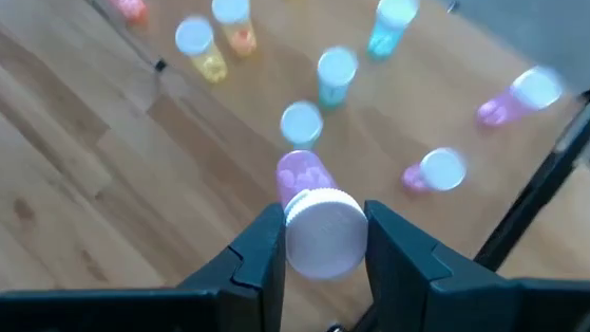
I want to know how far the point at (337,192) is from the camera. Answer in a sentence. I'd say 10.4cm.
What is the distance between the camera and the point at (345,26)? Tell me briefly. 30.8cm from the camera.
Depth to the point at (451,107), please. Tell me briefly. Depth: 29.2cm.
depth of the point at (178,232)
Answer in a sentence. Its depth is about 43.0cm.
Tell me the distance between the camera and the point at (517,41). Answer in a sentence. The point at (517,41) sits about 135.0cm away.
